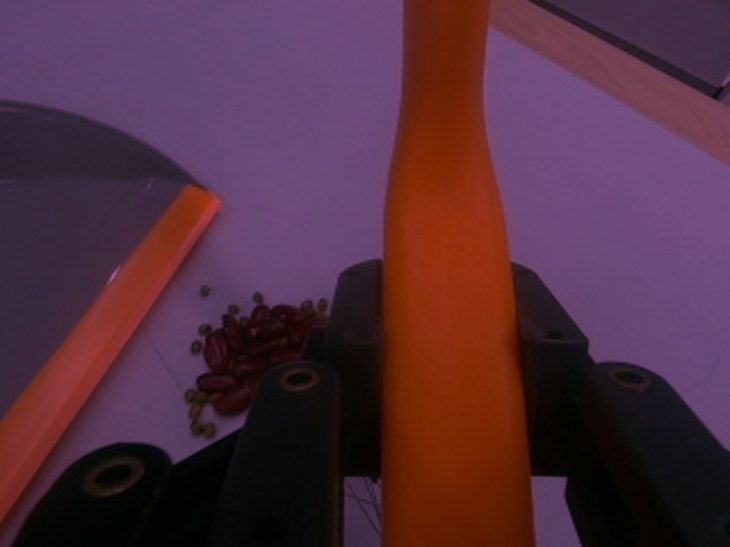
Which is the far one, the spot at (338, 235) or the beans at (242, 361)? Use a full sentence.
Looking at the spot at (338, 235) and the beans at (242, 361), the one further back is the spot at (338, 235).
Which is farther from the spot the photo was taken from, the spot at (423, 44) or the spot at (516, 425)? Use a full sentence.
Looking at the spot at (423, 44) and the spot at (516, 425), the one further back is the spot at (423, 44).
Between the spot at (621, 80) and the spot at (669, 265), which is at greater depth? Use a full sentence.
Looking at the spot at (621, 80) and the spot at (669, 265), the one further back is the spot at (621, 80).
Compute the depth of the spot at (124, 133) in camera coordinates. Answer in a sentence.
The camera's distance to the spot at (124, 133) comes out to 23.8 centimeters.
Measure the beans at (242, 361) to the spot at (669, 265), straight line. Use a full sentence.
The beans at (242, 361) and the spot at (669, 265) sit about 20.0 centimeters from each other.
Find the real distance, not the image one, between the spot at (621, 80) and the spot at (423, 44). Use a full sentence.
The spot at (423, 44) lies at a distance from the spot at (621, 80) of about 32.3 centimeters.
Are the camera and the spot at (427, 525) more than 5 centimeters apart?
Yep.
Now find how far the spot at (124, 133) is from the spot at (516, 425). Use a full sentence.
The real-world distance between the spot at (516, 425) and the spot at (124, 133) is approximately 23.1 centimeters.
